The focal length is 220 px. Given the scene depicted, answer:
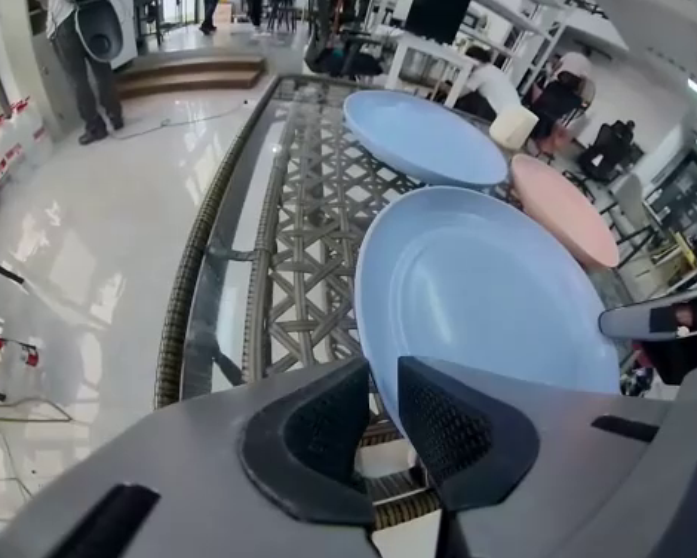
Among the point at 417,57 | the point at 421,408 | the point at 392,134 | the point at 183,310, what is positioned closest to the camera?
the point at 421,408

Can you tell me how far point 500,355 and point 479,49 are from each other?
236.2cm

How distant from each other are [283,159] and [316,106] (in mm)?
169

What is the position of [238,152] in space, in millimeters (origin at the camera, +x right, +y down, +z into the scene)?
(-124, -133, 212)

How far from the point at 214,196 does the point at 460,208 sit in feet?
0.692

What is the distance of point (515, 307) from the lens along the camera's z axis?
14.8 cm

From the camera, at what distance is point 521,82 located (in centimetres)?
176.5

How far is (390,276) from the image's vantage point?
140mm

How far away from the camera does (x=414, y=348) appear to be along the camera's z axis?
131 millimetres

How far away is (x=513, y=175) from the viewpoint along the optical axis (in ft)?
0.856

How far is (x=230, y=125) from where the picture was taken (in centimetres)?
127.3

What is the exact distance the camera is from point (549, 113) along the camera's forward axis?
4.432 ft

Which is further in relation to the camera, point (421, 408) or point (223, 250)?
point (223, 250)

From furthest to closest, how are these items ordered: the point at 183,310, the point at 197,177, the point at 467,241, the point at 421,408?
the point at 197,177
the point at 467,241
the point at 183,310
the point at 421,408

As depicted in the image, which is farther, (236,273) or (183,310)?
(236,273)

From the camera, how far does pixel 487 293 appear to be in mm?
150

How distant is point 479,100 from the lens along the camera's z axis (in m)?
1.275

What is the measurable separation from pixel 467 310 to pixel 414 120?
32.5cm

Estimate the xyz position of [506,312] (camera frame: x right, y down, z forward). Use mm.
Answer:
(118, 29, 146)

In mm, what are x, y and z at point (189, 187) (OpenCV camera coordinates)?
(-829, -437, 988)

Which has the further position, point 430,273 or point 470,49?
point 470,49

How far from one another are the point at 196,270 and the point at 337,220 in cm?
12.5

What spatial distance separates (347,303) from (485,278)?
108 millimetres
